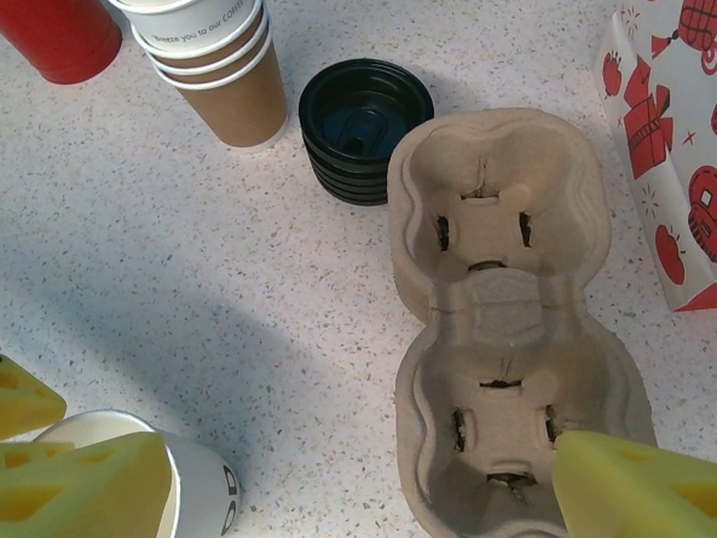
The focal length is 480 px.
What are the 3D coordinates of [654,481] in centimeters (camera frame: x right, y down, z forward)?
(4.3, 3.1, 6.8)

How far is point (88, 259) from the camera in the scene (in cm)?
38.0

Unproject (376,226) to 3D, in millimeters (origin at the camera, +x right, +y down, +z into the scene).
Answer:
(14, -32, 358)

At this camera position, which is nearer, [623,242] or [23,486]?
[23,486]

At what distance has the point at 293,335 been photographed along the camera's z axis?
33.2cm

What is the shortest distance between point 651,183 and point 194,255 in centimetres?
32.9

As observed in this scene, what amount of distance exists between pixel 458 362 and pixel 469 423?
0.036 meters

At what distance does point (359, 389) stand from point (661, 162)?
239 mm

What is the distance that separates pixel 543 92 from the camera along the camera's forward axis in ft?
1.271

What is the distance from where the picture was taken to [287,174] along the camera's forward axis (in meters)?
0.388

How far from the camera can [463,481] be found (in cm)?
22.4

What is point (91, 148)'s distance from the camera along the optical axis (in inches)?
16.86

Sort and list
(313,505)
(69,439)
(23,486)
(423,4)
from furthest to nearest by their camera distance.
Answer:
1. (423,4)
2. (313,505)
3. (69,439)
4. (23,486)

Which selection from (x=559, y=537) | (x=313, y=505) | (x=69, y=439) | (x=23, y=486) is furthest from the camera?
(x=313, y=505)

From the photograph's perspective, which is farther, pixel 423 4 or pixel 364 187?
pixel 423 4

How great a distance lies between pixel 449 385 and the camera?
0.774 feet

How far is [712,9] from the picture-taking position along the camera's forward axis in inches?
9.34

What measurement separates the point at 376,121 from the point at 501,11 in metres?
0.196

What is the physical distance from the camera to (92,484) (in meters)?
0.069

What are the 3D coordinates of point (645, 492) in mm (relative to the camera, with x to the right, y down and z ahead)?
(40, 32, 66)

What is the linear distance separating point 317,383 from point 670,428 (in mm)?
218

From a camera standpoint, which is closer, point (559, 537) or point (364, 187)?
point (559, 537)

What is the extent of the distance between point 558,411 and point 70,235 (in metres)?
0.389
